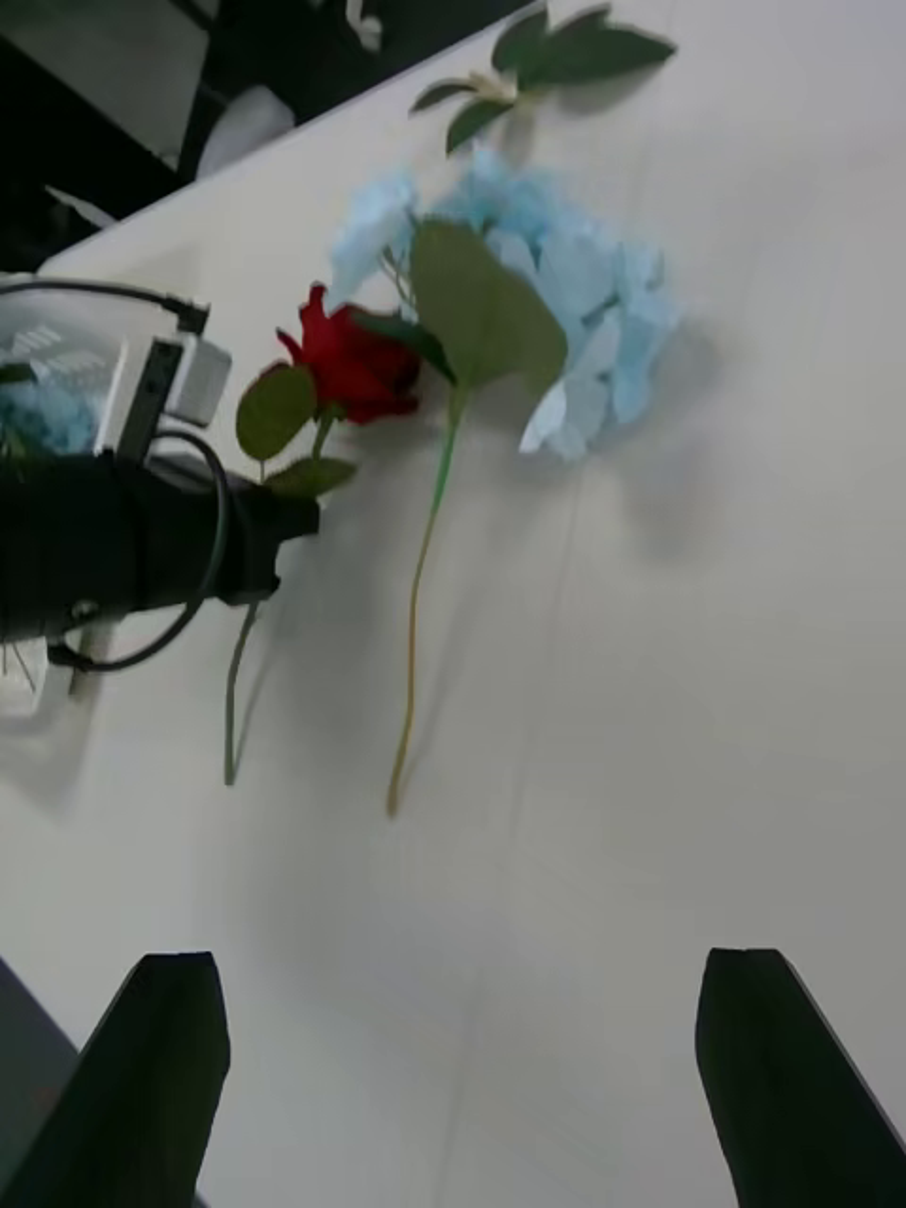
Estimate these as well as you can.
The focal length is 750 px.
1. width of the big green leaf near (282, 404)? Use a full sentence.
In reality, the big green leaf near (282, 404) is 3.3 cm wide.
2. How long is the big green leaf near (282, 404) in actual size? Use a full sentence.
In real life, the big green leaf near (282, 404) is about 5.6 cm long.
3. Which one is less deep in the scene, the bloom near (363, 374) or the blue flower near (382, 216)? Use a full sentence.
The bloom near (363, 374) and the blue flower near (382, 216) differ in depth, and the closer of them is the blue flower.
